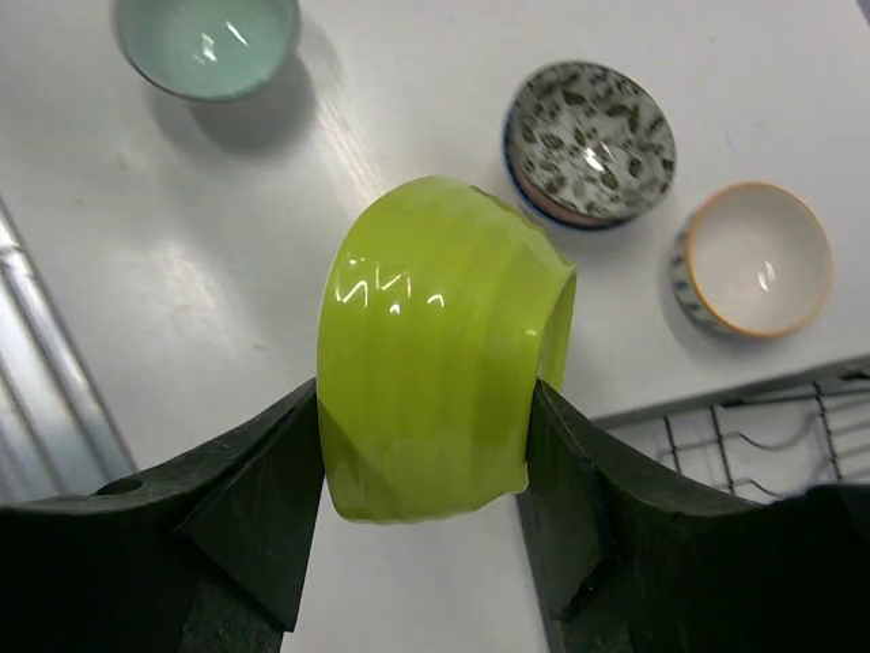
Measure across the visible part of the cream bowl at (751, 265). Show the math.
Real size ≈ 11.8 cm
Endpoints: (670, 259), (832, 259)
Size in the image = 832 − 670 = 162 px
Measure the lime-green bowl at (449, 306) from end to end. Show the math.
Real size ≈ 9.5 cm
Endpoints: (420, 518), (462, 182)
Size in the image = √((462 − 420)² + (518 − 182)²) = 339 px
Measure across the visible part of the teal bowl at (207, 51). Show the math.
Real size ≈ 10.2 cm
Endpoints: (123, 51), (290, 51)
Size in the image = 290 − 123 = 167 px
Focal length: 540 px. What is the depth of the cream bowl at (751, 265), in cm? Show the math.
Depth = focal length × real size / size in the image = 540 × 11.8 / 162 = 39.3 cm
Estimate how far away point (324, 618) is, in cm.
36.9
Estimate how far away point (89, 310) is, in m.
0.367
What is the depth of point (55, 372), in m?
0.359
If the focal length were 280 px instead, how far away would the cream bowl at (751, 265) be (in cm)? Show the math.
Depth = focal length × real size / size in the image = 280 × 11.8 / 162 = 20.4 cm
